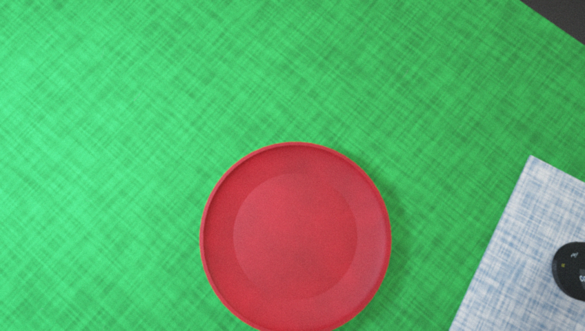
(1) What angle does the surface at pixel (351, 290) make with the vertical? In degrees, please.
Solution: 70
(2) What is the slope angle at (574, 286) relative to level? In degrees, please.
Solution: 90
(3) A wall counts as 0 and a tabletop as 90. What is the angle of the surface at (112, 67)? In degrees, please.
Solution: 90
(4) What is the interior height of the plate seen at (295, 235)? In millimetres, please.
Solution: 16
